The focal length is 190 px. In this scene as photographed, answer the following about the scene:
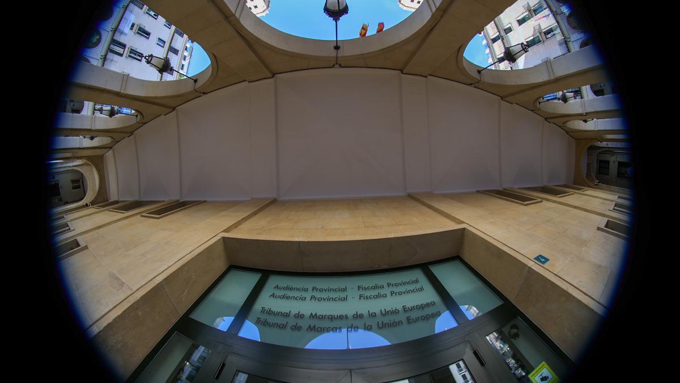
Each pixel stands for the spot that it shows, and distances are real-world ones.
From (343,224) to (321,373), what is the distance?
10.6 feet

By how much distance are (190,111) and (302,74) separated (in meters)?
6.13

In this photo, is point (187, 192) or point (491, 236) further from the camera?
point (187, 192)

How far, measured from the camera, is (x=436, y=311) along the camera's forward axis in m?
3.60

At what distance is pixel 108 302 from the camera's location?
269cm

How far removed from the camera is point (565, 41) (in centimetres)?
1433

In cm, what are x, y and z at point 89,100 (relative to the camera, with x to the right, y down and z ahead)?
(-1048, -382, 786)

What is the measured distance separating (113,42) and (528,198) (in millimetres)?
31238

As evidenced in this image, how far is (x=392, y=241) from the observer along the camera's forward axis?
4.43 m

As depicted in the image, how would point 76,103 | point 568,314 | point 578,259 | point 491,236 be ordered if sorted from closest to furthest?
point 568,314 < point 578,259 < point 491,236 < point 76,103

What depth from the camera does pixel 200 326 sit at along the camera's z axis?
335 centimetres

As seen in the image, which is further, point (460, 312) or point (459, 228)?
point (459, 228)

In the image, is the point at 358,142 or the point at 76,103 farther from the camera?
the point at 76,103

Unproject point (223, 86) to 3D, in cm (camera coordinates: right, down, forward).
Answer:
(-552, -497, 889)

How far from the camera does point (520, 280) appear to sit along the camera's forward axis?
135 inches

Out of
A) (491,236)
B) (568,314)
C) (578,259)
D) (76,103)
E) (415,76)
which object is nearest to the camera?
(568,314)

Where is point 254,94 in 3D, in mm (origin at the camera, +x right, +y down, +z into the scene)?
(-3971, -4512, 8734)

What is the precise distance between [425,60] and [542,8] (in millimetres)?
20222

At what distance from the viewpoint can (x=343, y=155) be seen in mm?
9172

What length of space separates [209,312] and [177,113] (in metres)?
10.7

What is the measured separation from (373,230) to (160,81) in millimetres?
11624

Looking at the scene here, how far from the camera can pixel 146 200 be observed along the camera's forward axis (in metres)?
11.2

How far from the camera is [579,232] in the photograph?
15.2 feet
